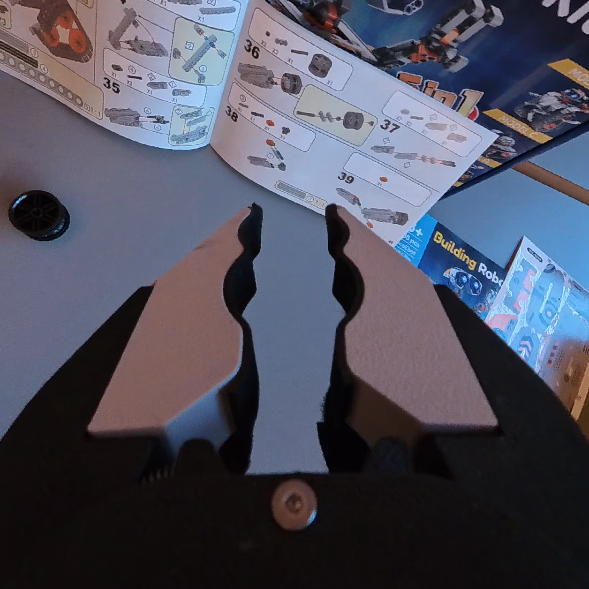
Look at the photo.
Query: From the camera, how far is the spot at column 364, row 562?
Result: Close to 0.050 m.
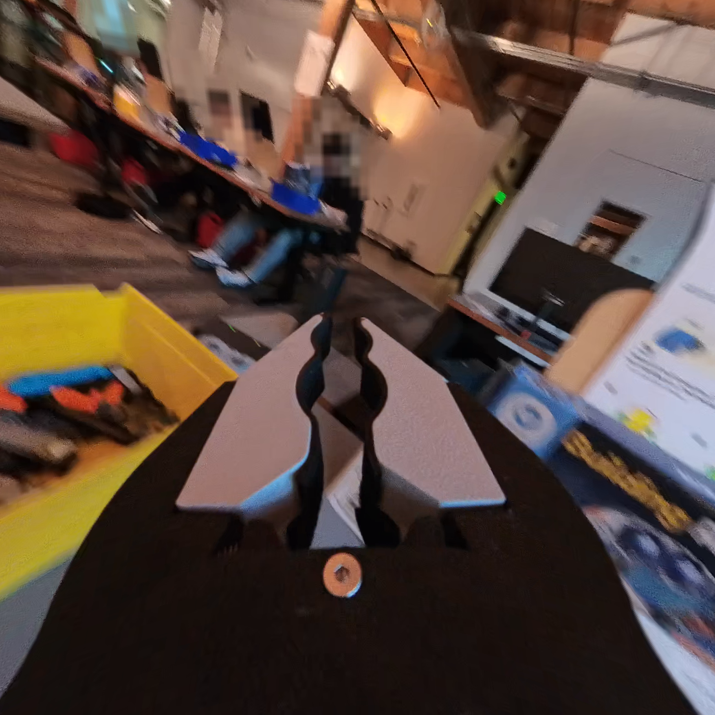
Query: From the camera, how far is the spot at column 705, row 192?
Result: Close to 3.214 m.
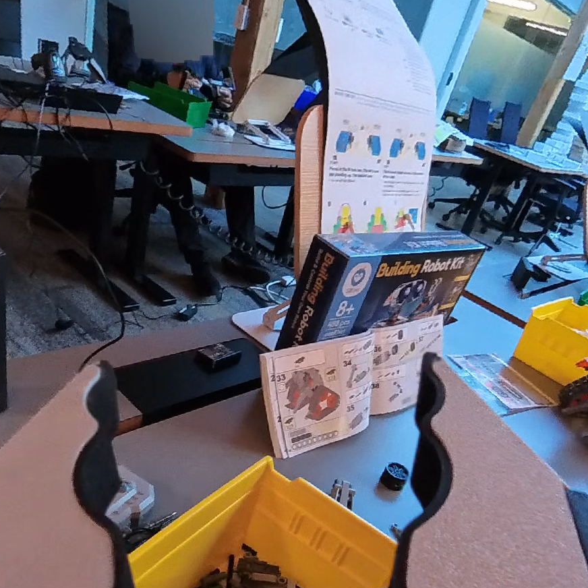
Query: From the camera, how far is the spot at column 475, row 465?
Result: Close to 0.092 m.
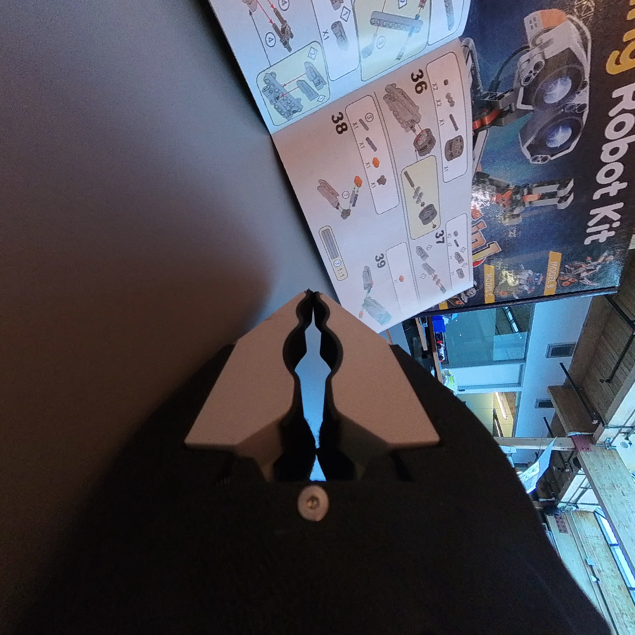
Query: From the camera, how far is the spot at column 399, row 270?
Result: Close to 0.227 m.
